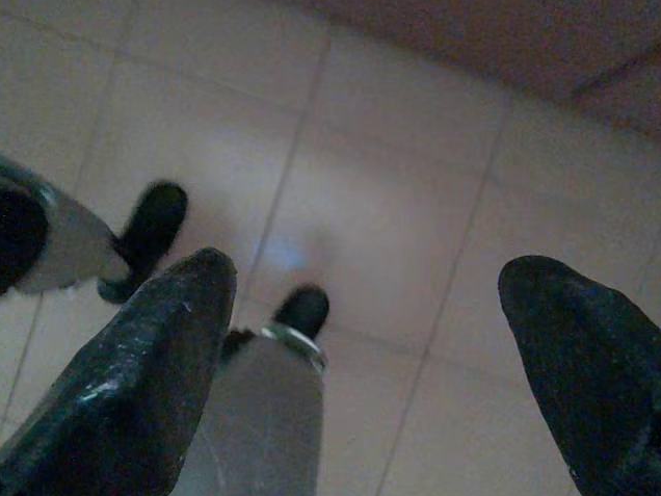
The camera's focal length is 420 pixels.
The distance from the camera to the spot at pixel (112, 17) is 0.628m.
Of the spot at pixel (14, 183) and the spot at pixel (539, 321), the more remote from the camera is the spot at pixel (14, 183).
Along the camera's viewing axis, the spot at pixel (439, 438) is 0.665m out.
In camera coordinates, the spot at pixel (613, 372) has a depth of 0.063m.
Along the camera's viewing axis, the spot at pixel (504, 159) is 0.653m out.
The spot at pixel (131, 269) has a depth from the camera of 0.550m.
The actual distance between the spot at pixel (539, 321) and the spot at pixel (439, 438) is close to 0.664m.
